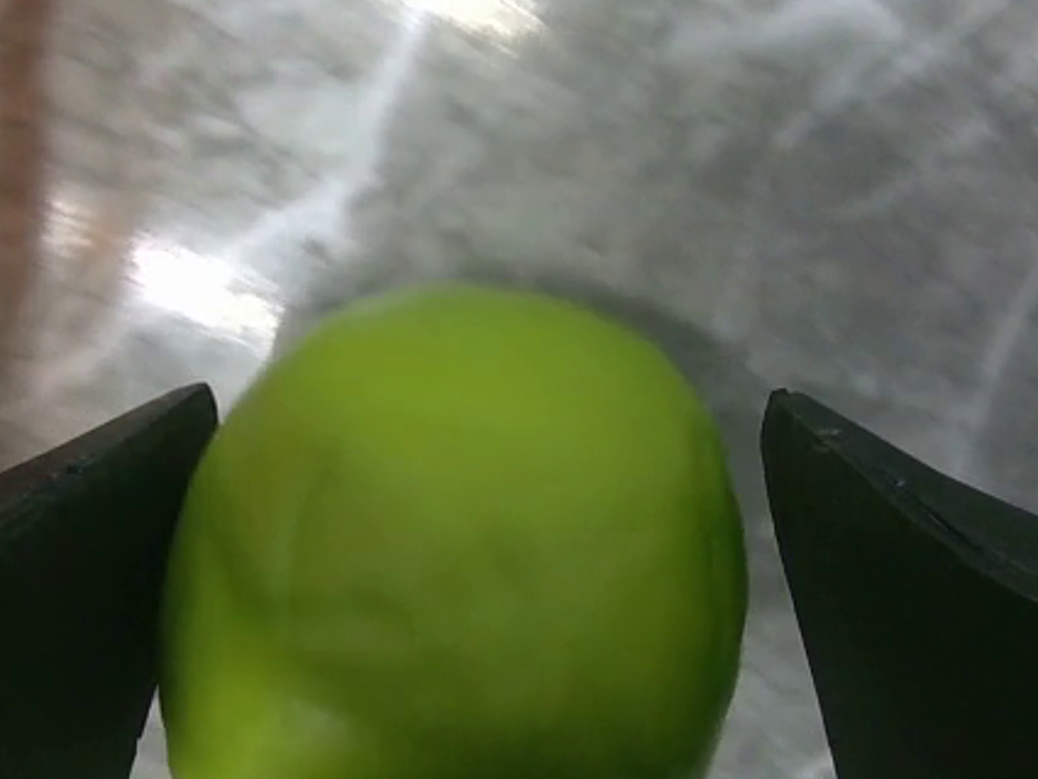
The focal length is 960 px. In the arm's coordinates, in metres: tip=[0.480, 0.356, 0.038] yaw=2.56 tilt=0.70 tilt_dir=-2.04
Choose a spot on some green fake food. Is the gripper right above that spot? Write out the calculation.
Green fake food: at (465, 619)
Going straight down, the gripper lands at: (485, 412)
Offset right in the picture ~ 0.006 m (measured in the arm's xy plane; from this camera angle, the point appears left of the landing spot)
Offset up in the picture ~ -0.007 m
Picture right, in the arm's axes = (cos(yaw), sin(yaw)) = (cos(2.56), sin(2.56)) = (-0.836, 0.549)
Picture up, in the arm's axes = (-sin(yaw), cos(yaw)) = (-0.549, -0.836)
Move = offset right * picture right + offset up * picture up = 0.006 * (-0.836, 0.549) + (-0.007) * (-0.549, -0.836) = (-0.001, 0.009) m
Target = tip + move = (0.480, 0.356) + (-0.001, 0.009) = (0.479, 0.365) m
Length of the move = sqrt((-0.001)**2 + 0.009**2) = 0.009 m
Lined up (within 0.02 m)? 0.009 < 0.02, so yes
